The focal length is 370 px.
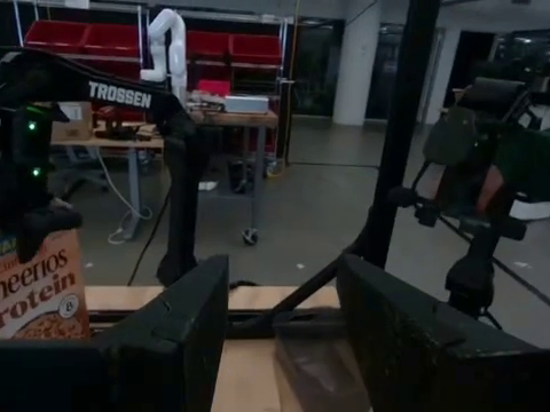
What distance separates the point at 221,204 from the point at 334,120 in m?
3.233

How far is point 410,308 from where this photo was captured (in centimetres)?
7.3

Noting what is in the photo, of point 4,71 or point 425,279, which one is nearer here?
point 4,71

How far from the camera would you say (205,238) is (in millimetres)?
2939

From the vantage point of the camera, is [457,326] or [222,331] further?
[222,331]

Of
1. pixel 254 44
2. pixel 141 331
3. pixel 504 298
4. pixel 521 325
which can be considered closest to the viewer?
pixel 141 331

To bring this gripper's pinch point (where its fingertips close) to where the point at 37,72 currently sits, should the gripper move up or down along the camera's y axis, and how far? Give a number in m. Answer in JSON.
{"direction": "up", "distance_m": 0.180}

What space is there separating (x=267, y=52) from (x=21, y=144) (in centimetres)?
468.9

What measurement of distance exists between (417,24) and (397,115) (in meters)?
0.137

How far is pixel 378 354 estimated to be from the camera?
0.266 feet

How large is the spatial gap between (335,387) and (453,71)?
20.317 ft

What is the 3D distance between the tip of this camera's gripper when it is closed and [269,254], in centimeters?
269.9

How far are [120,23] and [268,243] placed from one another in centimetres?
336.5

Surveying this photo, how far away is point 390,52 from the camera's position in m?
5.942

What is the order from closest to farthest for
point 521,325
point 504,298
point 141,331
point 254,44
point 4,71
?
point 141,331 < point 4,71 < point 521,325 < point 504,298 < point 254,44

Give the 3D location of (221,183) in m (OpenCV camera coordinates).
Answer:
(-0.521, -0.215, 3.583)

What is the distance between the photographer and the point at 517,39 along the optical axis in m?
5.053

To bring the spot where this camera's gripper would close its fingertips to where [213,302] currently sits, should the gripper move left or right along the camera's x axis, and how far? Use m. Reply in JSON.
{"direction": "left", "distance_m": 0.018}

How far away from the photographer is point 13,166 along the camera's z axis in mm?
439

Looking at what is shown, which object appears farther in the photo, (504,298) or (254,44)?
(254,44)

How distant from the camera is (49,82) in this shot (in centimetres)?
43.8

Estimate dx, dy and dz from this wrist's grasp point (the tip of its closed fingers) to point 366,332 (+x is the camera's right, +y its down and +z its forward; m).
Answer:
(0.017, 0.009, -0.022)

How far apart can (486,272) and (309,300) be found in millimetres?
376

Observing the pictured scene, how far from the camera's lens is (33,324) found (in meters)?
0.559

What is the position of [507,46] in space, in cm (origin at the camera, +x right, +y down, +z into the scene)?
(313.4, -216.3, 515.4)

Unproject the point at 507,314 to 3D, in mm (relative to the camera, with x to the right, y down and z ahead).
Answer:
(1479, 693, 2417)

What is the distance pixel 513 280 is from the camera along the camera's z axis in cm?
281.0
